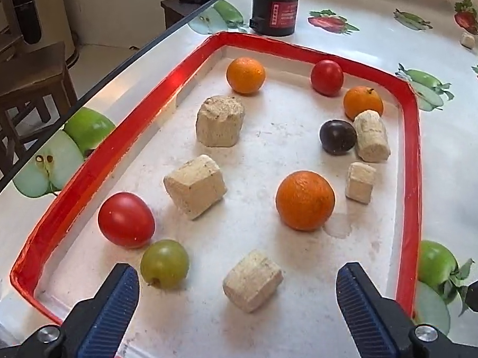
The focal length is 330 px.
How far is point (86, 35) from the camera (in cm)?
185.5
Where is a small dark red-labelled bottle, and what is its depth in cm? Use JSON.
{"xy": [274, 0], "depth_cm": 34.3}
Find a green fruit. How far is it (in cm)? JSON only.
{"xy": [87, 126], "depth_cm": 23.6}
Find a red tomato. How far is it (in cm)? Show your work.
Location: (125, 219)
Opposite edges: (100, 207), (153, 233)
Size in the image = sqrt((153 - 100)**2 + (233 - 207)**2) = 59 px
Real size ~ 3.4 cm
Distance = focal length * real size / size in the image = 330 * 3.4 / 59 = 19.0 cm
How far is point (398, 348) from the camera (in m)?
0.066
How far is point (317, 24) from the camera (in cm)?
41.7
